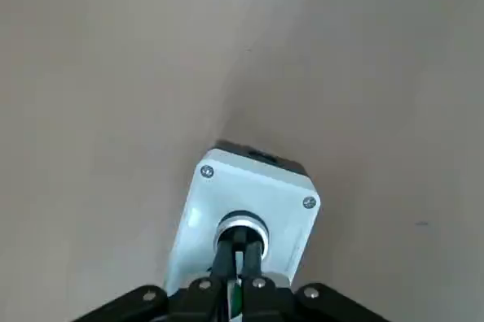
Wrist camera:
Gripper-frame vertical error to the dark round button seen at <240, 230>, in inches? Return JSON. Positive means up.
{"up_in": 0.4}
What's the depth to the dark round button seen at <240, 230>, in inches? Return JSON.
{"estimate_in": 6.2}
